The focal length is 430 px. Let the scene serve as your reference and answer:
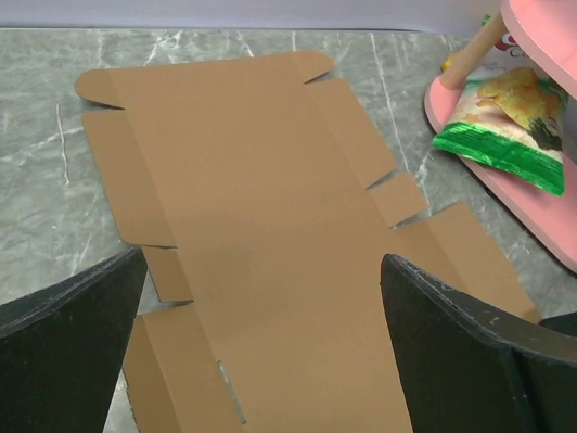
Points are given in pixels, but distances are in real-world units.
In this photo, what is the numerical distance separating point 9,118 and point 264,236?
0.302 m

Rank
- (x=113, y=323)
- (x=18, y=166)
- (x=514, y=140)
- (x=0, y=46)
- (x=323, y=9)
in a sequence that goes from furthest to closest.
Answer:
(x=323, y=9), (x=514, y=140), (x=0, y=46), (x=18, y=166), (x=113, y=323)

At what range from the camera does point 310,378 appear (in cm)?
42.4

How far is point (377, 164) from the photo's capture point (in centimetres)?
58.5

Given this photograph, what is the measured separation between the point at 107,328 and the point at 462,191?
58.5 cm

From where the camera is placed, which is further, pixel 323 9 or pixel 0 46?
pixel 323 9

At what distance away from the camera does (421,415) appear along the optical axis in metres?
0.108

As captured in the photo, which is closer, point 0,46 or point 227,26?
point 0,46

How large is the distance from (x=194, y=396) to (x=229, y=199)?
0.691ft

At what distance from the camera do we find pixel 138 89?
20.09 inches

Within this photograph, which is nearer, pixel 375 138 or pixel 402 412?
pixel 402 412

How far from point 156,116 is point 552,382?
0.507 meters

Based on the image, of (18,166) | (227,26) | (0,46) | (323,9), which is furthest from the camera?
(323,9)

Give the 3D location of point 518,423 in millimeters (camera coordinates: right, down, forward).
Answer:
(35, 31, 65)

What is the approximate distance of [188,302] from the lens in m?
0.418

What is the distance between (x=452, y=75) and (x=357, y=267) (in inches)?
13.98

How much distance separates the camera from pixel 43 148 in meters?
0.440

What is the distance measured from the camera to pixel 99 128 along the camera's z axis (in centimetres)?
47.0

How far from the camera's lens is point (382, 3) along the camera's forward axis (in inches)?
27.22

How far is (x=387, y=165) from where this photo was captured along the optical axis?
23.21 inches

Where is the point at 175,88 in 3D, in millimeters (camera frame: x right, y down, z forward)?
(-143, -162, 530)

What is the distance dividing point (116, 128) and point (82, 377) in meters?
0.424

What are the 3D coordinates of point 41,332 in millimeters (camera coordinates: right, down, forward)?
(-51, 24, 86)
